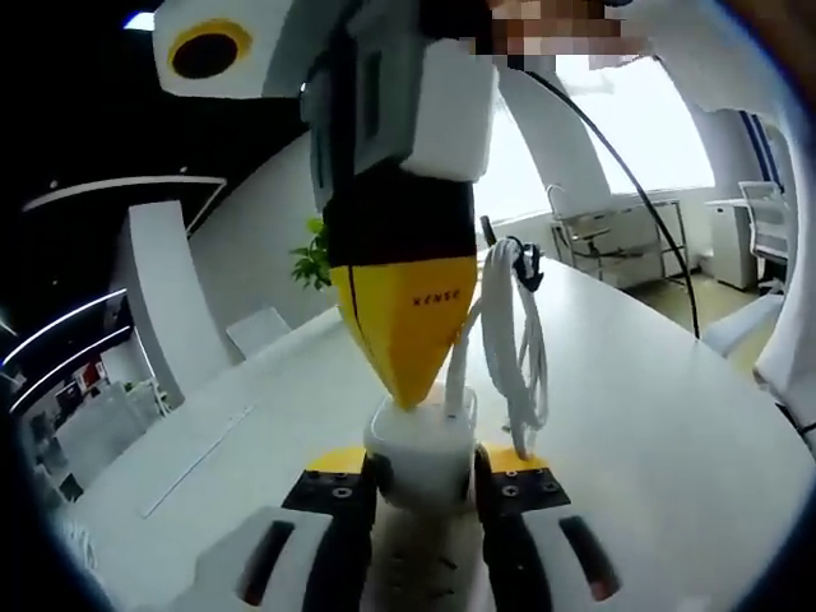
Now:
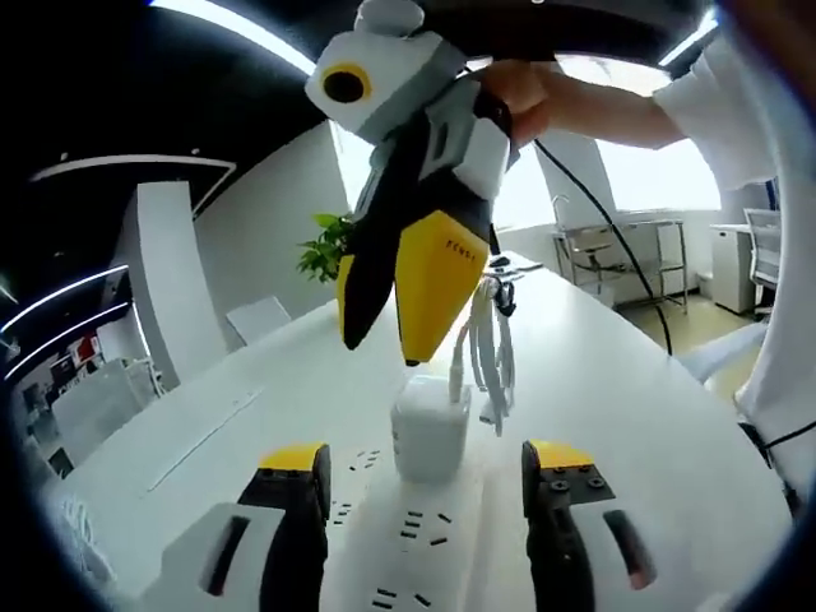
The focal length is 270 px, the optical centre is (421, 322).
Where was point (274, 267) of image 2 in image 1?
[272, 278]
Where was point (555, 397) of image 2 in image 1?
[576, 395]
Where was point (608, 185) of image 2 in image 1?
[601, 169]
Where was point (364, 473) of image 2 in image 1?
hidden
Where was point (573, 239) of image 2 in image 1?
[570, 227]
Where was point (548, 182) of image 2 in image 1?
[540, 171]
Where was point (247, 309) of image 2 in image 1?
[246, 322]
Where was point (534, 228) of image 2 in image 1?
[530, 220]
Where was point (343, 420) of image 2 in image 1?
[340, 435]
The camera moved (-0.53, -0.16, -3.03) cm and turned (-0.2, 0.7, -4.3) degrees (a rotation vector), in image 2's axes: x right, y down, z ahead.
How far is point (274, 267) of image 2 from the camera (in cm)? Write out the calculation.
Match in image 1: (272, 278)
Lens distortion: too large to triangulate
Depth by eye ≈ 251.9 cm
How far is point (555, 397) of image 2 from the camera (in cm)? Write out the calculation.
Match in image 1: (576, 395)
Lens distortion: too large to triangulate
Depth by eye ≈ 20.1 cm
